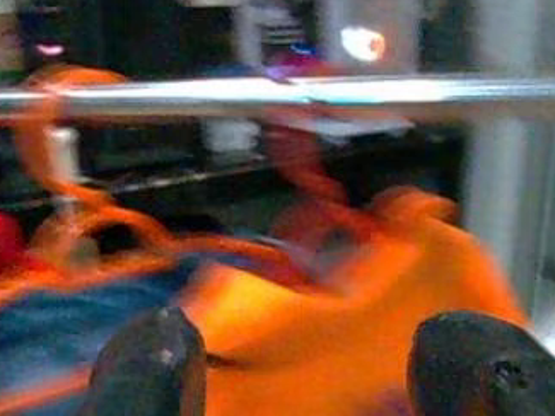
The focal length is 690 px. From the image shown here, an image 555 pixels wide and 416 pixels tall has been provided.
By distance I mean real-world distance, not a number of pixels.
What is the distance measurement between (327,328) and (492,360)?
0.19 metres

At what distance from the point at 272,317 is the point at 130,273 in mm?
106

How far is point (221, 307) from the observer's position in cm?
24.5

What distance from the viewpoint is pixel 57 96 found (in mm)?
333

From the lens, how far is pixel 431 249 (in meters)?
0.30

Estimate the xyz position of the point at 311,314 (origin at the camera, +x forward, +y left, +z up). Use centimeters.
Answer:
(26.0, -1.3, -4.1)

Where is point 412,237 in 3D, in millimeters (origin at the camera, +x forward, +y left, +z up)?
(306, -59, -14)

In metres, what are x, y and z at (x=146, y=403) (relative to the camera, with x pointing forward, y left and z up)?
(0.069, 0.014, -0.020)

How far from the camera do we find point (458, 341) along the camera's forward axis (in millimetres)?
89

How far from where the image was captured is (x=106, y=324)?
32.0 cm

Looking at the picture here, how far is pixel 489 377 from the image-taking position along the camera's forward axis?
0.249 feet

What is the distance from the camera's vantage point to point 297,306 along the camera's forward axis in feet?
0.84

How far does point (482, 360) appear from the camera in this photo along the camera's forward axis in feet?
0.27

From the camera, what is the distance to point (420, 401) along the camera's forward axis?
3.82 inches
